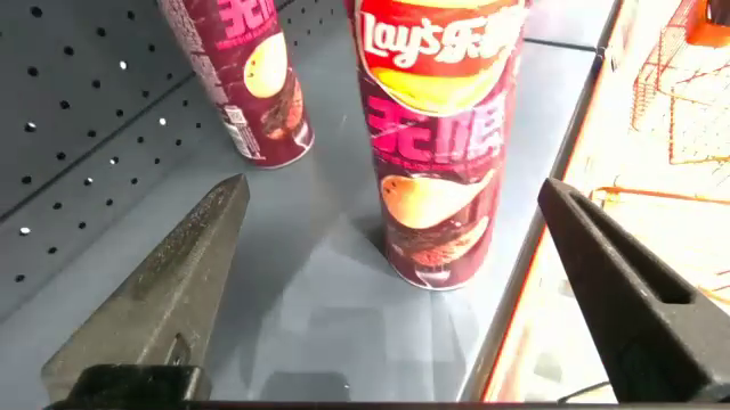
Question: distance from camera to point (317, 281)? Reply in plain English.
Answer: From where the picture was taken, point (317, 281) is about 243 mm away.

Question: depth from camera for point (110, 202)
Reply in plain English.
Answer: Point (110, 202) lies at roughly 290 mm from the camera.

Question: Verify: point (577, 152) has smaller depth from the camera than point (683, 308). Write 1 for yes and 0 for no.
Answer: 0

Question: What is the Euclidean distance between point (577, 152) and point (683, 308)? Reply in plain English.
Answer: The straight-line distance between point (577, 152) and point (683, 308) is 236 mm.

